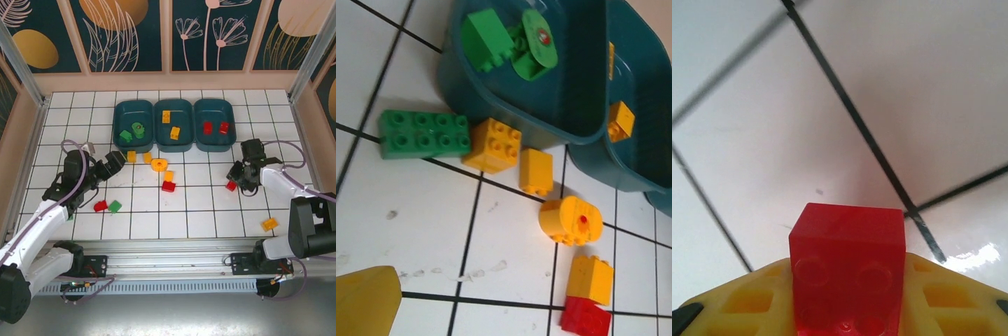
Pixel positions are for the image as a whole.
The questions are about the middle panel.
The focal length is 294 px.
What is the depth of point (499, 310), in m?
0.247
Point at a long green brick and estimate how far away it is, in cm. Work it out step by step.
Position in the image: (424, 133)
Endpoints: (379, 134), (469, 134)
Size in the image = 469 - 379 = 90 px
Physical size ~ 6.5 cm
Depth = focal length * physical size / size in the image = 294 * 6.5 / 90 = 21.2 cm
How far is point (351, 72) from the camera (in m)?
0.209
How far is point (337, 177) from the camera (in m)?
0.190
